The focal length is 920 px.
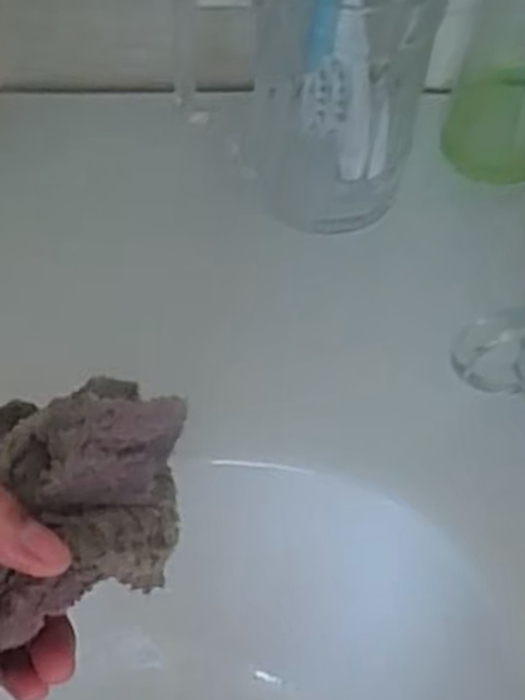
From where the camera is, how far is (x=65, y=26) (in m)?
0.52

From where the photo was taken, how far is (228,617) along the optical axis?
1.438ft

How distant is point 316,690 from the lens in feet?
1.44

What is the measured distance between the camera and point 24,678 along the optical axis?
11.44 inches

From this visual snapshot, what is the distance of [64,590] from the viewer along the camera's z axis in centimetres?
27.7

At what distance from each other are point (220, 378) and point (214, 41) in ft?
0.61

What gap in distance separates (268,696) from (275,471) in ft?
0.37

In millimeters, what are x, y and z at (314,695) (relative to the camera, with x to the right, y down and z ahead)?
(26, 170, 438)

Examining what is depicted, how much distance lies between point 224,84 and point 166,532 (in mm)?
323

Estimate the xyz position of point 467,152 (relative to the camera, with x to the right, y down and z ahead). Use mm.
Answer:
(108, -103, 511)

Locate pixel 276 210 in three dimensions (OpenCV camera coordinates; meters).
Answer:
(0.007, -0.071, 0.489)

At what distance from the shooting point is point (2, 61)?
0.54 m

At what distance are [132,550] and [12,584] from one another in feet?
0.12

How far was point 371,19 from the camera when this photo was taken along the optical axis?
39.9 centimetres

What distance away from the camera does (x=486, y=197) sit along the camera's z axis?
51.1 cm

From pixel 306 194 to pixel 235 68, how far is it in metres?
0.10

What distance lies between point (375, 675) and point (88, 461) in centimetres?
23.9

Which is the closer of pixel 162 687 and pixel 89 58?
pixel 162 687

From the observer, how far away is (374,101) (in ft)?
1.44
